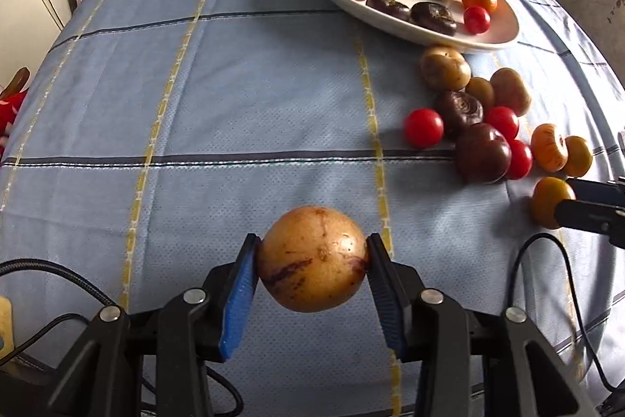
Q: How wide is the tan round fruit at column 312, row 258 from the gripper's point of view? Give it in cm. No need to be exact.
A: 4 centimetres
